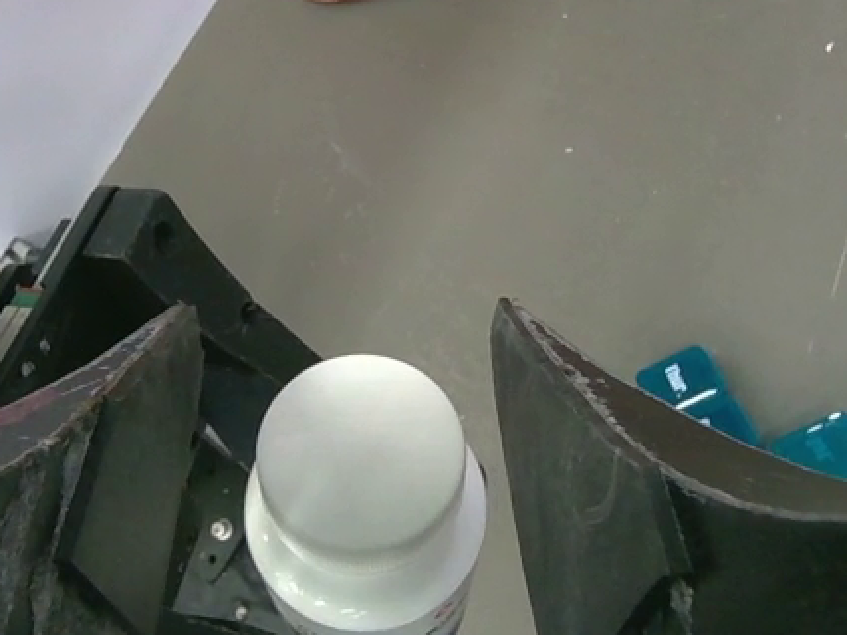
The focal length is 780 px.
the round white cap observed depth = 14.3 cm
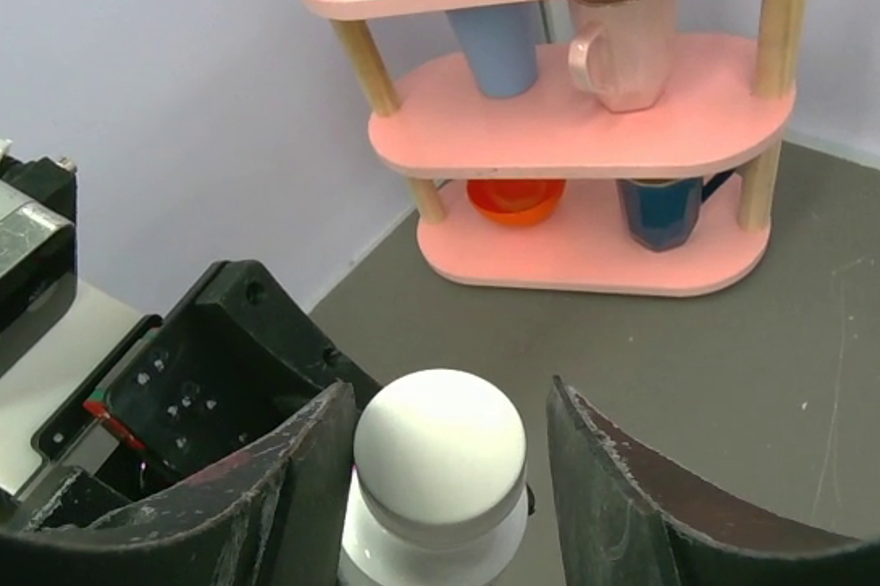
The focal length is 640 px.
the white bottle observed depth = 13.1 cm
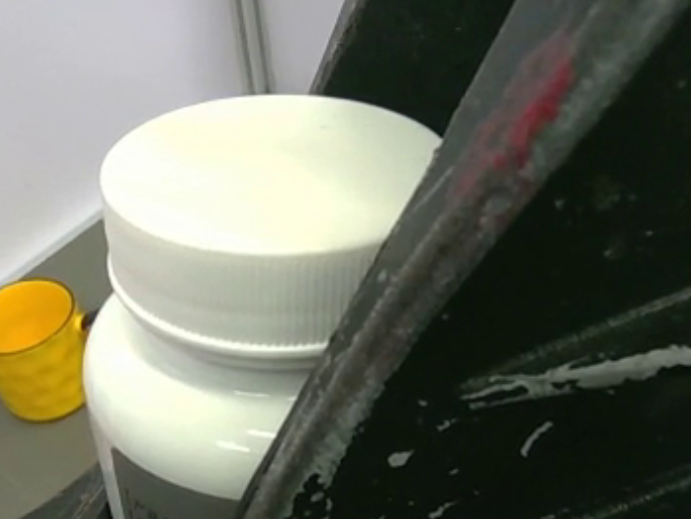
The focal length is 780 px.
the white bottle observed depth = 7.6 cm
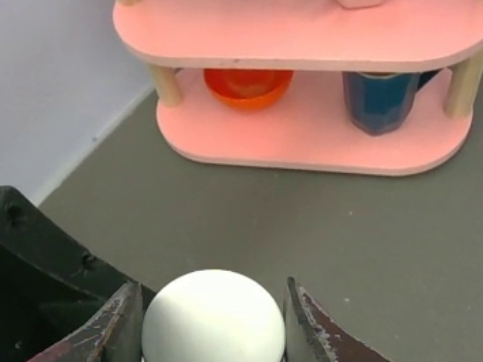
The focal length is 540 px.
the white bottle observed depth = 13.9 cm
